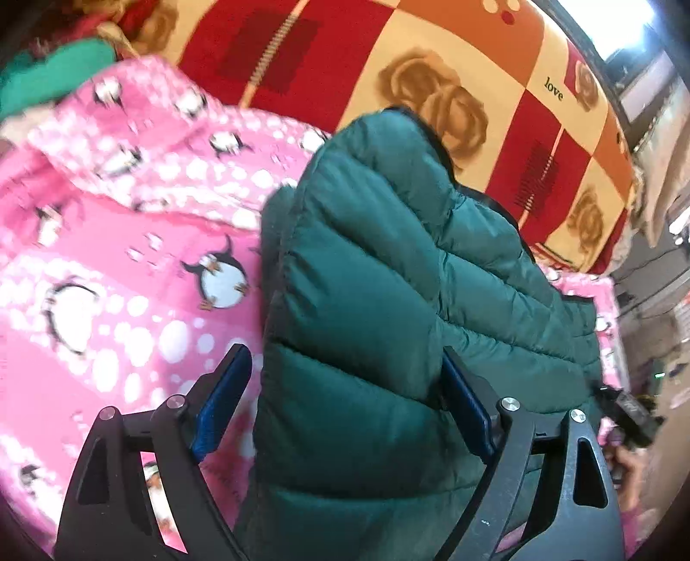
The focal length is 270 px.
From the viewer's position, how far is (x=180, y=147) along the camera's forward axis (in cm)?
20.3

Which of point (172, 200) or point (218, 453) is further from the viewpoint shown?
point (172, 200)

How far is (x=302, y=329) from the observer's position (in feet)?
0.250

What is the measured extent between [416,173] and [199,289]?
14.3 cm

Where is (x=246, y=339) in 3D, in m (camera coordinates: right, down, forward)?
(-0.055, 0.033, 0.145)

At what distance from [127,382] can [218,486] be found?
0.076m

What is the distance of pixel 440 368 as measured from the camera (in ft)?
0.324

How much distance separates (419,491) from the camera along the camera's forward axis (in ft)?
0.245

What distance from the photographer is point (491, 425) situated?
0.209ft

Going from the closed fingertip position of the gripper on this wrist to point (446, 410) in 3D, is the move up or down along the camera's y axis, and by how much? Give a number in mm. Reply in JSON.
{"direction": "down", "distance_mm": 18}

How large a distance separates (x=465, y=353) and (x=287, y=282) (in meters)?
0.087

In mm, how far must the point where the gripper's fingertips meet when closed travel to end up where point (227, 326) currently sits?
69

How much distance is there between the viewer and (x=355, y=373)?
79mm

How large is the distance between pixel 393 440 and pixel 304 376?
0.038m

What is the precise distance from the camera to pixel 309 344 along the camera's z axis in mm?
76

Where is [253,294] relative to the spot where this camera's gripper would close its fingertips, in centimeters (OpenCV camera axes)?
(-5.5, -2.7, 3.1)

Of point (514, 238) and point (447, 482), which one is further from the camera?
point (514, 238)

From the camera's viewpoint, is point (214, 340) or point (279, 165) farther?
point (279, 165)

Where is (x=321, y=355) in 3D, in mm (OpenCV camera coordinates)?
(-6, 22, 77)

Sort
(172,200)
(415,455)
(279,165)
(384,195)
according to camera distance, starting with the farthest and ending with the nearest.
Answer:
1. (279,165)
2. (172,200)
3. (384,195)
4. (415,455)

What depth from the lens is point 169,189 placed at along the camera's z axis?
175 millimetres

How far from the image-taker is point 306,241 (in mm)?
88

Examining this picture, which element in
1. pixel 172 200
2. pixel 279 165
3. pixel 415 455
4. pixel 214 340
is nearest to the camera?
pixel 415 455

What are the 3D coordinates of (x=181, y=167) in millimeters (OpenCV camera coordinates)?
(-143, -102, 189)

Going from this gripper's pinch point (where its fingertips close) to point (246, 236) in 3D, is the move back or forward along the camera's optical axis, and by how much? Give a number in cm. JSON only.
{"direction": "forward", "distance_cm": 5.6}

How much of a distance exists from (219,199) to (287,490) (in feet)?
0.637

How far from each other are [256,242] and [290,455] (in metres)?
0.152
